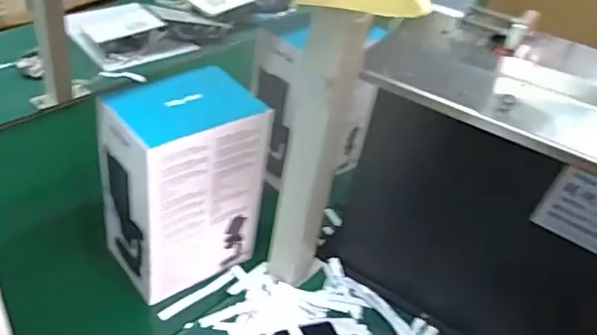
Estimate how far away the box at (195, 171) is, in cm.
64.7
